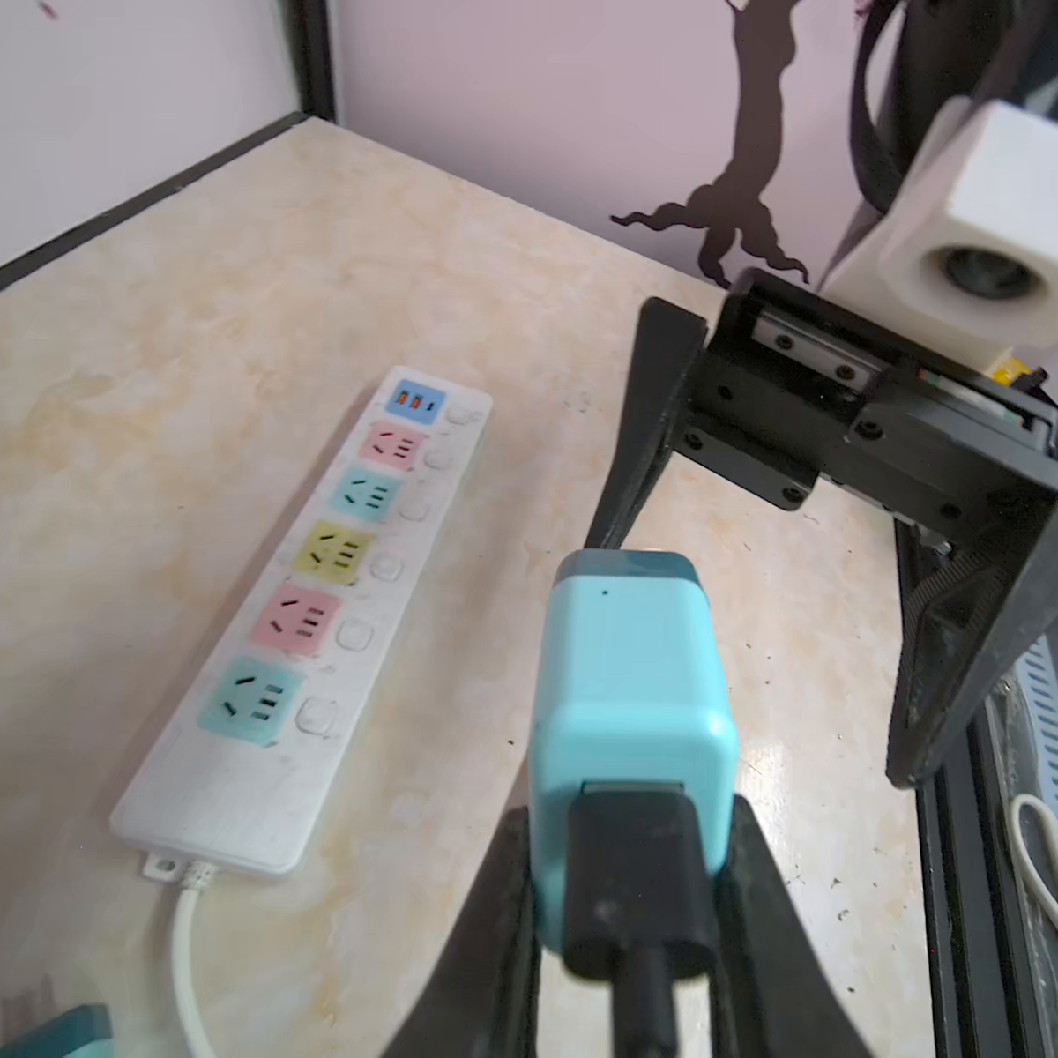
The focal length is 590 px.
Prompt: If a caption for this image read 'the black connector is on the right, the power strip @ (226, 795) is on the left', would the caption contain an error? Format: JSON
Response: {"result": "no"}

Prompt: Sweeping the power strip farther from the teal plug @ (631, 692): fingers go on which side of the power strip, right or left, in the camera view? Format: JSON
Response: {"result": "right"}

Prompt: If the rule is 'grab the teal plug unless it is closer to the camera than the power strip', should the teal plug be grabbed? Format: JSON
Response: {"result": "no"}

